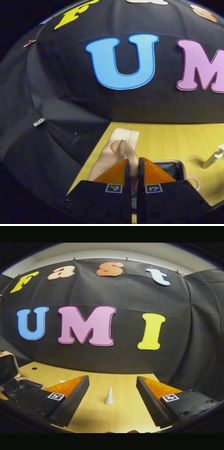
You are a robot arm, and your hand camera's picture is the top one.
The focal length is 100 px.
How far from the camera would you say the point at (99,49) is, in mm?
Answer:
390 mm.
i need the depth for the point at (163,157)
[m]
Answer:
0.407 m.
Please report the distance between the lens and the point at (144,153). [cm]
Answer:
46.7 cm.
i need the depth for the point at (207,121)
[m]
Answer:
0.437 m.
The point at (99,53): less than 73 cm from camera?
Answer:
Yes.
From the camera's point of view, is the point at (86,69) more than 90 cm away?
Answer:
No.
